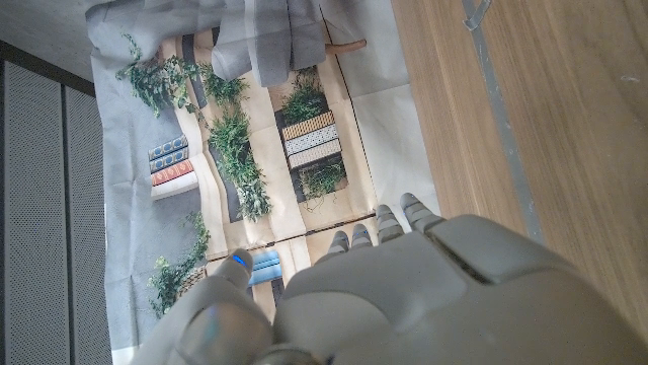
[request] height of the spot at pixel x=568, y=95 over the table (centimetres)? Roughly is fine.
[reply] Its height is 0 centimetres.
